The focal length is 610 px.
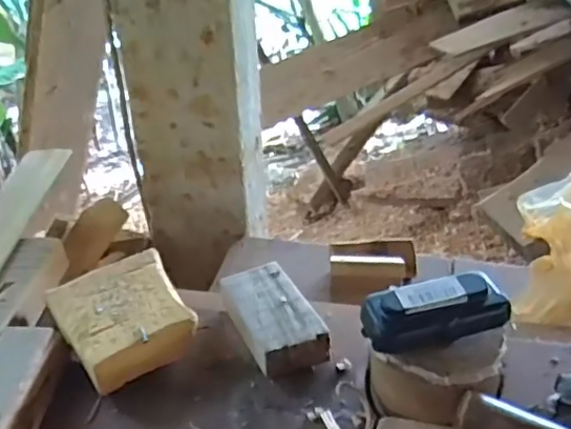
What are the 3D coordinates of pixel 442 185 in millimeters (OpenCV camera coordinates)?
(529, -97, 2081)

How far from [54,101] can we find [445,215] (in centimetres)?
148.3

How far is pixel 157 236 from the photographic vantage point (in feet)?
2.950

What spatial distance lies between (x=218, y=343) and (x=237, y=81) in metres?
0.331

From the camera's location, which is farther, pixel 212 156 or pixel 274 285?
pixel 212 156

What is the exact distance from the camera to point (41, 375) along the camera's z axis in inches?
20.34

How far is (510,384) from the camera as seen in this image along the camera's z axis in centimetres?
52.1

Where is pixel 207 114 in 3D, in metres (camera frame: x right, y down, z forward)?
(-0.097, -0.125, 0.759)

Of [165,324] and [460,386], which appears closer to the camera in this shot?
[460,386]

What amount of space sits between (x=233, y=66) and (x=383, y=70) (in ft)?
4.320

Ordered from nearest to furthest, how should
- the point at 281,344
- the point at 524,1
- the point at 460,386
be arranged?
the point at 460,386
the point at 281,344
the point at 524,1

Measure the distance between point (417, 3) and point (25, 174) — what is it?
183.7 cm

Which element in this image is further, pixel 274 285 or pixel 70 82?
pixel 70 82

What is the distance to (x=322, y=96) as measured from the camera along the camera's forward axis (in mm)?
1952

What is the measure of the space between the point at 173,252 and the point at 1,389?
0.437 metres

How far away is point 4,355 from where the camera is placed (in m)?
0.521

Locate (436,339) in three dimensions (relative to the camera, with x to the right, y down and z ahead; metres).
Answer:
(0.112, 0.093, 0.459)

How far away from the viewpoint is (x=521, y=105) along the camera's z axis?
2232 millimetres

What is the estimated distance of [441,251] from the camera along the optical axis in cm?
195.4

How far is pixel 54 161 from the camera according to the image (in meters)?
0.793

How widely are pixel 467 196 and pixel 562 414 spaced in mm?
1608

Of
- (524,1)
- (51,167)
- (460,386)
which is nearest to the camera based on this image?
(460,386)

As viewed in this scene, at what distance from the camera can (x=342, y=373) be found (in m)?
0.537
